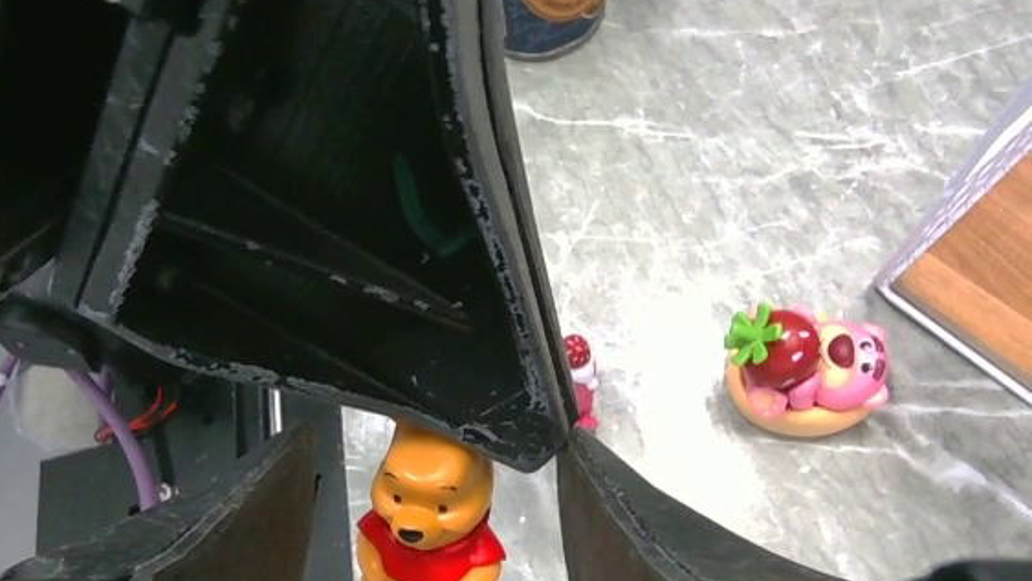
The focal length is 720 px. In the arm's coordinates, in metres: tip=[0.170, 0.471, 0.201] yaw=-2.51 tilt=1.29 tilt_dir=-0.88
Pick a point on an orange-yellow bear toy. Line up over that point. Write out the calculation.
Orange-yellow bear toy: pixel (431, 556)
Going straight down, the gripper lands at: (433, 441)
Error right in the image ≈ -0.001 m
Error up in the image ≈ -0.023 m
Image right, in the arm's axes = (cos(yaw), sin(yaw)) = (cos(-2.51), sin(-2.51)) = (-0.807, -0.590)
Image up, in the arm's axes = (-sin(yaw), cos(yaw)) = (0.590, -0.807)
Move = error right · image right + error up · image up = -0.001 · (-0.807, -0.590) + (-0.023) · (0.590, -0.807) = (-0.013, 0.019) m
Target = tip + move = (0.170, 0.471) + (-0.013, 0.019) = (0.157, 0.490) m
Distance to move = √((-0.013)² + 0.019²) = 0.023 m
Lined up before moving (within 0.02 m)? 0.023 ≥ 0.02, so no
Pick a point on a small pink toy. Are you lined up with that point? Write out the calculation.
Small pink toy: pixel (585, 360)
Going straight down, the gripper lands at: (433, 441)
Error right in the image ≈ 0.028 m
Error up in the image ≈ 0.067 m
Image right, in the arm's axes = (cos(yaw), sin(yaw)) = (cos(-2.51), sin(-2.51)) = (-0.807, -0.590)
Image up, in the arm's axes = (-sin(yaw), cos(yaw)) = (0.590, -0.807)
Move = error right · image right + error up · image up = 0.028 · (-0.807, -0.590) + 0.067 · (0.590, -0.807) = (0.017, -0.071) m
Target = tip + move = (0.170, 0.471) + (0.017, -0.071) = (0.187, 0.400) m
Distance to move = √(0.017² + (-0.071)²) = 0.073 m
Lined up (within 0.02 m)? 0.073 ≥ 0.02, so no
